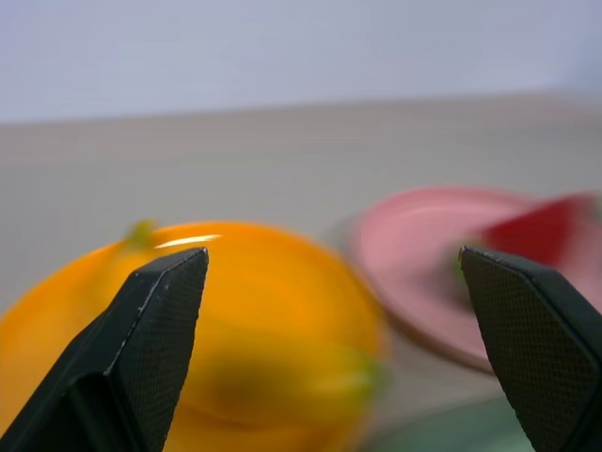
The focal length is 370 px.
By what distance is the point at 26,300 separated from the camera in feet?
0.738

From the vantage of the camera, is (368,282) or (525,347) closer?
(525,347)

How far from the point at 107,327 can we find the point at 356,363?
0.498 feet

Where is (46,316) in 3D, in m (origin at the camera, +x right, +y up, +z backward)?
(-0.157, -0.055, -0.226)

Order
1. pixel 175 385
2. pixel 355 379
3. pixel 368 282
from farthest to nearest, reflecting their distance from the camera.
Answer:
pixel 368 282
pixel 355 379
pixel 175 385

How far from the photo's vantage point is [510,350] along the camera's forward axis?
0.079 metres

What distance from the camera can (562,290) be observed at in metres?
0.070

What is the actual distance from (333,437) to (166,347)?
0.121 m

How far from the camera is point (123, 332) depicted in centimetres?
6.1

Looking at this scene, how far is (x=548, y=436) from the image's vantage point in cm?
6.7

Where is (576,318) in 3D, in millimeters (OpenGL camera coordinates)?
(48, -16, -63)

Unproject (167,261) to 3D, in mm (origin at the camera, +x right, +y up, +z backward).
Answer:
(-31, -8, -87)

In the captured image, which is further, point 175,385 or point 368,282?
point 368,282

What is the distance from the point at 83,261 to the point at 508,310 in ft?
0.859

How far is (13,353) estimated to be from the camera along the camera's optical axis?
204 mm

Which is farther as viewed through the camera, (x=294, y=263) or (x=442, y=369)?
(x=294, y=263)

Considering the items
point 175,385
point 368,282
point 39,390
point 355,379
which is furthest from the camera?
point 368,282

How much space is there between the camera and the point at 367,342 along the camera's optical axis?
20.1cm

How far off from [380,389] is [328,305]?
6.1 cm

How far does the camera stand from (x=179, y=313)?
81mm

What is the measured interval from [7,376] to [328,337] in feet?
0.560

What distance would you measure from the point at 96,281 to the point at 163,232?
56mm

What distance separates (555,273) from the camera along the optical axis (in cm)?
7.5
